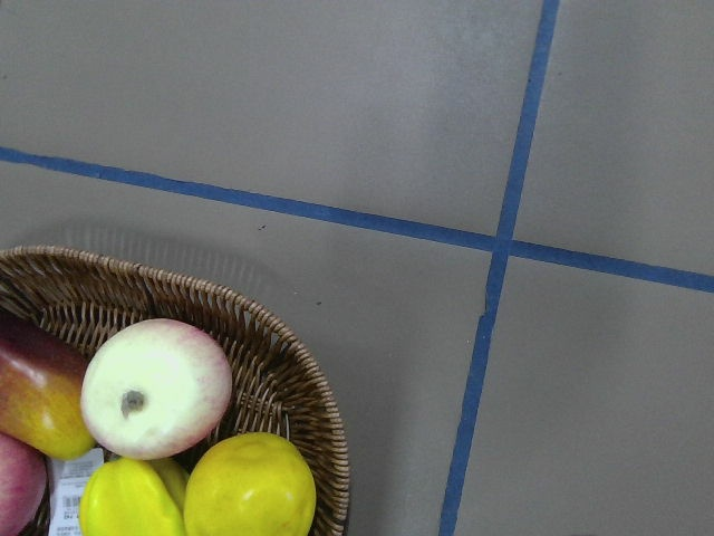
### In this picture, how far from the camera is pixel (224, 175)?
around 35.8 centimetres

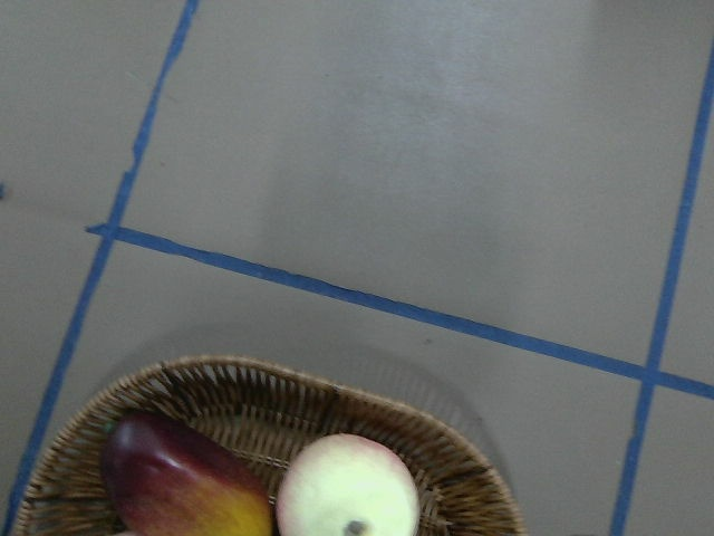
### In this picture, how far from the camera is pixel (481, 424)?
around 36.1 centimetres

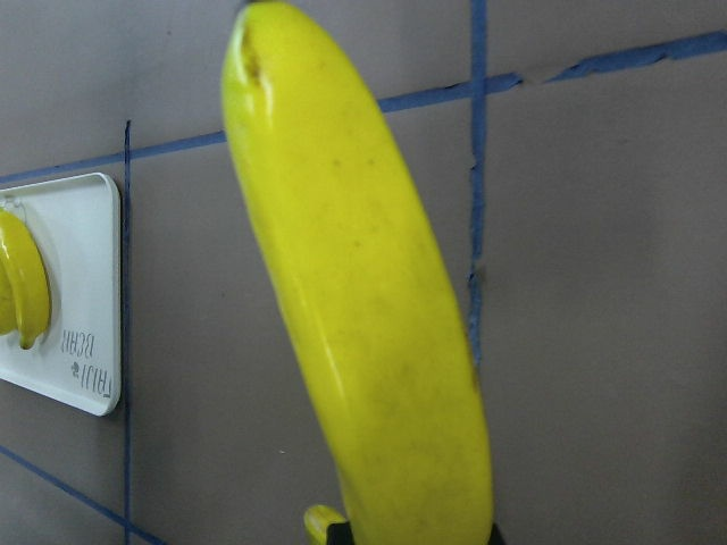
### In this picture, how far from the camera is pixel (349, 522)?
around 12.5 centimetres

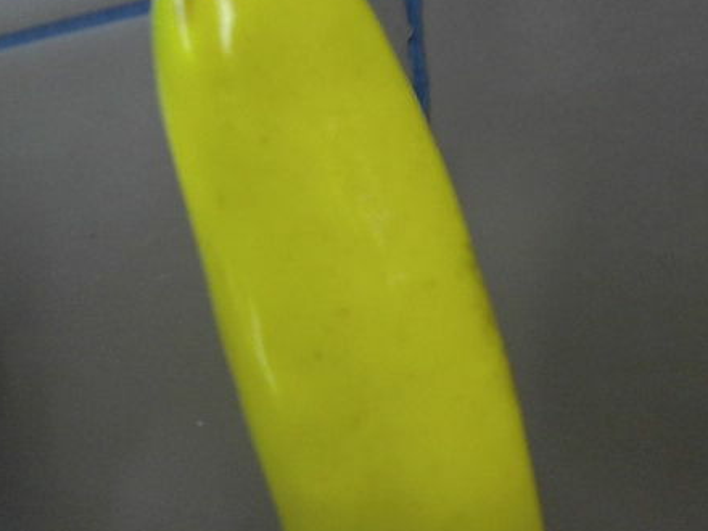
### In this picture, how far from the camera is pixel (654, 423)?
around 35.1 centimetres

